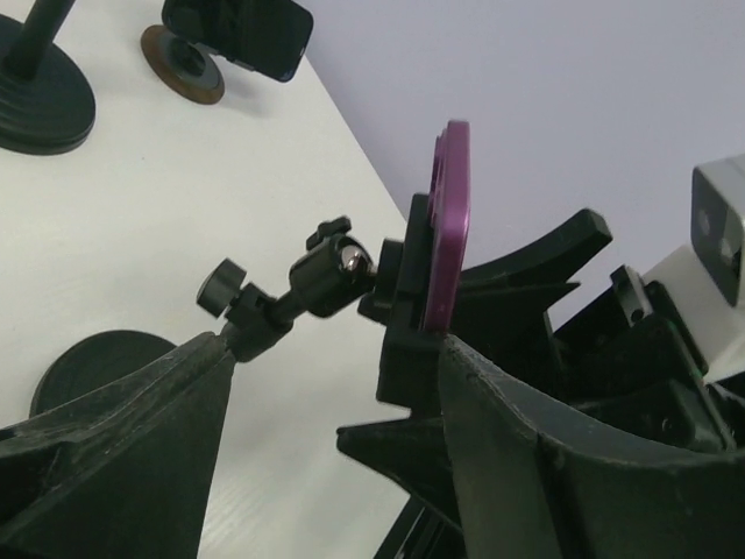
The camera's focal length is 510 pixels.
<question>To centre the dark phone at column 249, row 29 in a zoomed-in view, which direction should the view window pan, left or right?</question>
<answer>left</answer>
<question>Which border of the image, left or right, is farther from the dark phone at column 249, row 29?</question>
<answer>right</answer>
